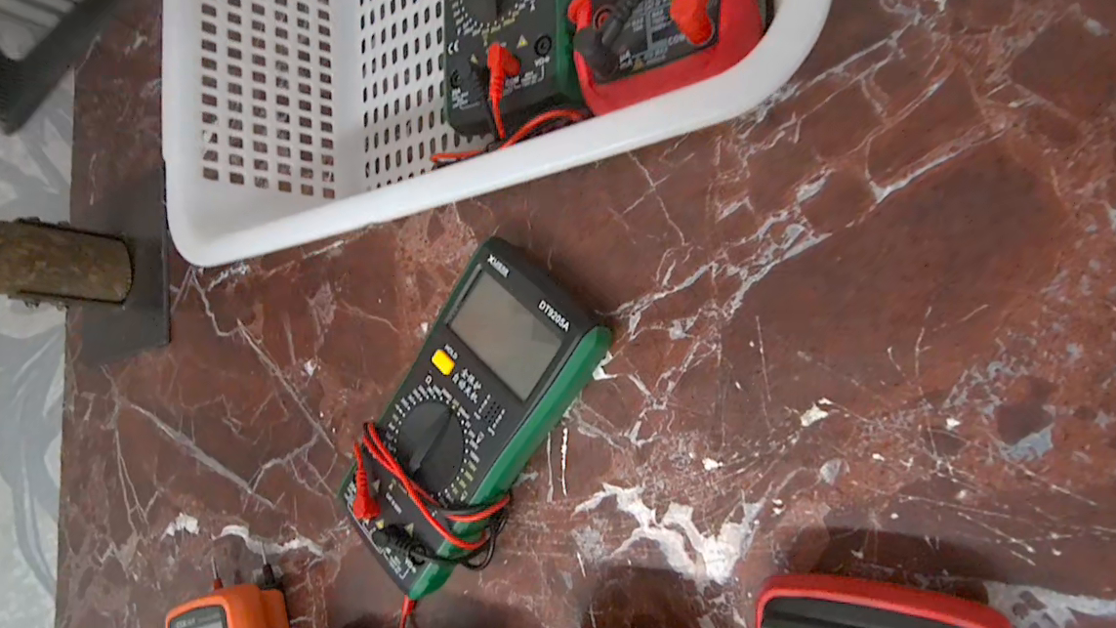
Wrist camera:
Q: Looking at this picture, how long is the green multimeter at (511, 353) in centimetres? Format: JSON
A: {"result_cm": 16.0}
